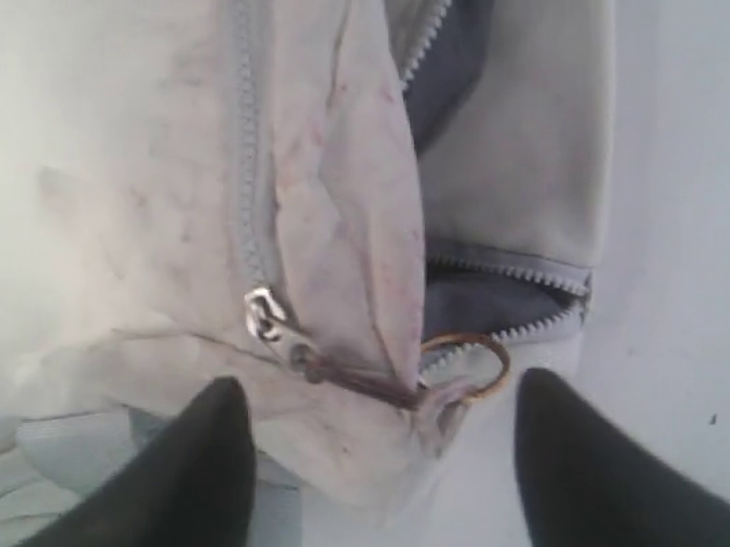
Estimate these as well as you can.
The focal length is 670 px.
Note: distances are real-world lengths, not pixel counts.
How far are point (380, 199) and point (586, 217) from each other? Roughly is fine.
122 mm.

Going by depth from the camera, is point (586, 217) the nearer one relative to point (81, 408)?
No.

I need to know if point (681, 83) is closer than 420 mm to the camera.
Yes.

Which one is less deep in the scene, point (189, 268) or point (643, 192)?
Point (189, 268).

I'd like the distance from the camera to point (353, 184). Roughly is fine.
149 mm.

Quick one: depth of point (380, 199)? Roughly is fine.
150 mm.

